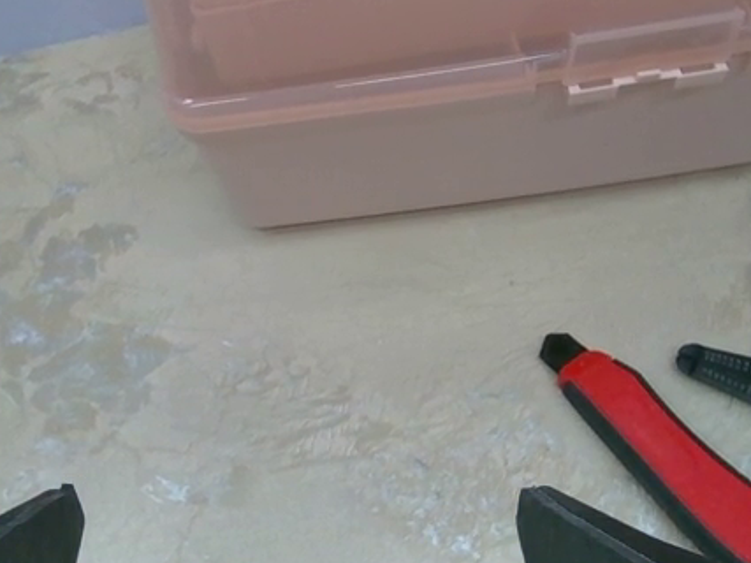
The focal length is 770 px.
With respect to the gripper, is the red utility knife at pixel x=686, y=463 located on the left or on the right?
right
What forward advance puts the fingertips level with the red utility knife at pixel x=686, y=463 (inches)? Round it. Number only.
5
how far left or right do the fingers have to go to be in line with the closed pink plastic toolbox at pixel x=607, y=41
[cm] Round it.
right by 13
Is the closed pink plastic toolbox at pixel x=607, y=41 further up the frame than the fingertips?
yes
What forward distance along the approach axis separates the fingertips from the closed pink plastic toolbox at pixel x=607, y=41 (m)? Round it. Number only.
0.22
